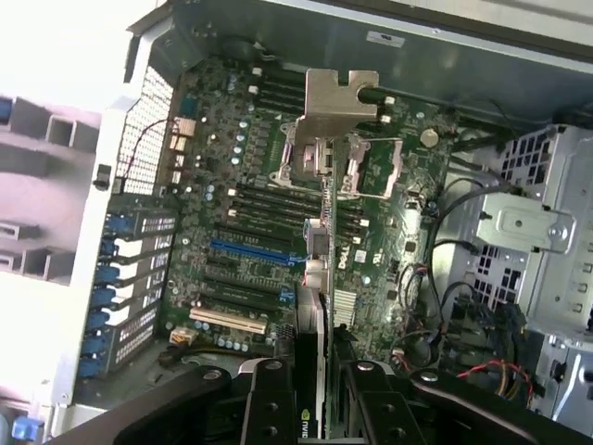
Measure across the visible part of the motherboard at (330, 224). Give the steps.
Real size ≈ 28.7 cm
Opposite edges: (175, 190), (424, 245)
Apparent size = √((424 - 175)² + (245 - 190)²) = 255 px
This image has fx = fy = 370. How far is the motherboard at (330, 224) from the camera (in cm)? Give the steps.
Distance from the camera = focal length · real size / apparent size = 370 · 28.7 / 255 = 41.6 cm
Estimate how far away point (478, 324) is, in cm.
33.5
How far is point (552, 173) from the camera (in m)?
0.328
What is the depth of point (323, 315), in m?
0.141
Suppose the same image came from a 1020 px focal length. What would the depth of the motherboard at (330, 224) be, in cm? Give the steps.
Distance from the camera = focal length · real size / apparent size = 1020 · 28.7 / 255 = 114.8 cm
